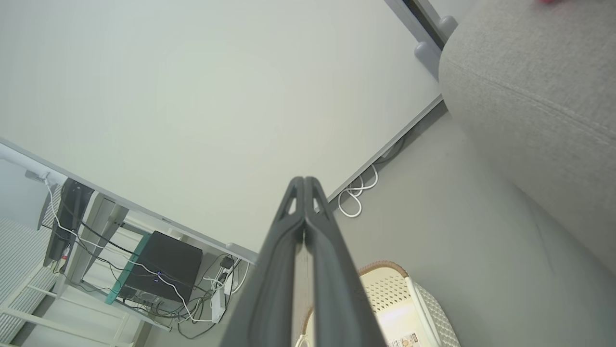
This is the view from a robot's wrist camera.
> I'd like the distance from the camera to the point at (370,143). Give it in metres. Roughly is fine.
Somewhere near 0.76 metres.
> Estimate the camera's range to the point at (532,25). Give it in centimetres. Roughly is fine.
About 22 centimetres from the camera.
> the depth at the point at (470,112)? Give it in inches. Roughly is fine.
Around 12 inches.
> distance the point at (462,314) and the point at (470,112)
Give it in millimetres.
Just about 388 millimetres.
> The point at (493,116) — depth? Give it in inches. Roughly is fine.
The depth is 10 inches.
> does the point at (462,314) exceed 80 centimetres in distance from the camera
no
